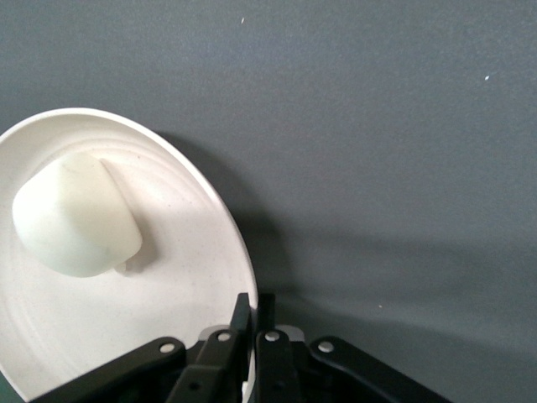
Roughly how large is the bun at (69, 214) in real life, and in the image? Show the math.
Actual size ≈ 5.9 cm
Endpoints: (44, 168), (101, 272)
Size in pixels = √((101 − 44)² + (272 − 168)²) = 119 px
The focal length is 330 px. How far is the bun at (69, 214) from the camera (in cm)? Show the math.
Distance from the camera = focal length × actual size / size in pixels = 330 × 5.9 / 119 = 16.4 cm
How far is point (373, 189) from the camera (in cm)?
15.1
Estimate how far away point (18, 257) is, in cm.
20.5
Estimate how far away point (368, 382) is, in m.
0.093
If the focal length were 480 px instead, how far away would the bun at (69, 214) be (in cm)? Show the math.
Distance from the camera = focal length × actual size / size in pixels = 480 × 5.9 / 119 = 23.8 cm
